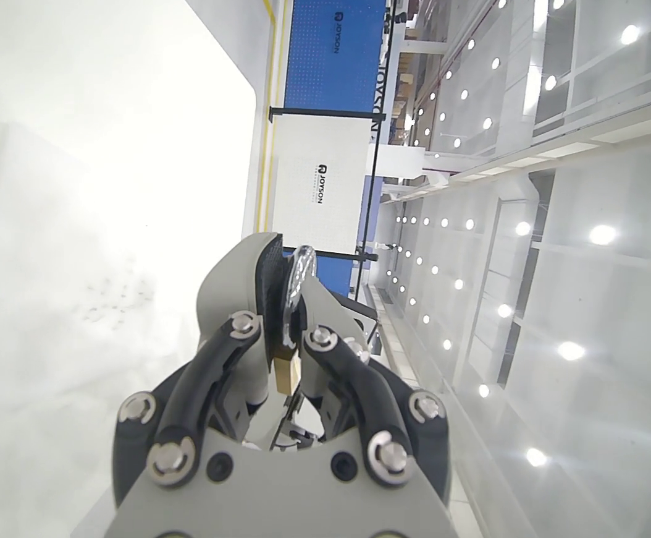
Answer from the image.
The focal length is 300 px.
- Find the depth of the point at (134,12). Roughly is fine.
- 24 cm
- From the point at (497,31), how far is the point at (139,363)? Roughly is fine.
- 906 cm
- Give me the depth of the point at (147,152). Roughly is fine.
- 29 cm
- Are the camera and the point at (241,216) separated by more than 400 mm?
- yep
